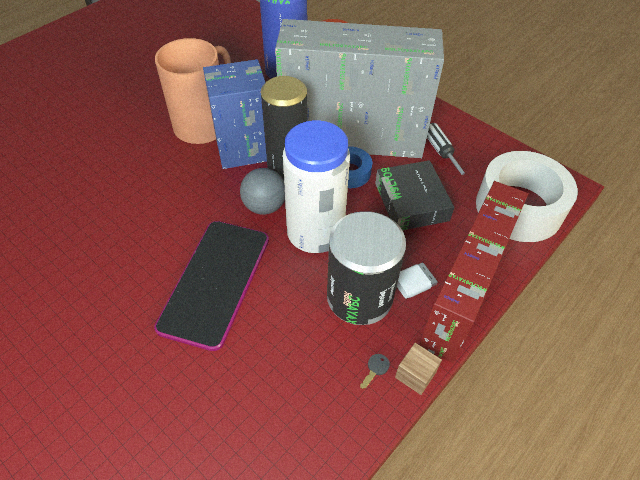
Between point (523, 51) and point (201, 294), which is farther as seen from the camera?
point (523, 51)

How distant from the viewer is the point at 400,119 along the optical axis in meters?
0.69

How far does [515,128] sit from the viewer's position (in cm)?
218.0

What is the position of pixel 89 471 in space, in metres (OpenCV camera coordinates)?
(-0.210, 0.211, 0.495)

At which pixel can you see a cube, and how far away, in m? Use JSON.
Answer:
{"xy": [418, 368], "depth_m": 0.526}

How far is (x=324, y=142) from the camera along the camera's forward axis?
540 mm

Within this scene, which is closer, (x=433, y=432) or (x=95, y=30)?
(x=95, y=30)

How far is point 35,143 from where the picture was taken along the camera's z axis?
750mm

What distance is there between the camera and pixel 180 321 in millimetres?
579

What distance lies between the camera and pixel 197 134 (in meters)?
0.74

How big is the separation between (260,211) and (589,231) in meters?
1.57

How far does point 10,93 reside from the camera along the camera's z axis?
0.81 metres

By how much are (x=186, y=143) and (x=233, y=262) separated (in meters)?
0.22

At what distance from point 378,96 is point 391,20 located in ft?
7.15

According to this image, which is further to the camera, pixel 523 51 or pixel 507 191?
pixel 523 51

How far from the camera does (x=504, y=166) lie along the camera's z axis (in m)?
0.67

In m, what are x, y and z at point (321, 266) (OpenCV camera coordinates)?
(0.002, 0.031, 0.633)

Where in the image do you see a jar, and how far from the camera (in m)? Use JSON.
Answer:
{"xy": [315, 183], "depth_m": 0.542}

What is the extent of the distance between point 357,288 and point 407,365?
89 mm
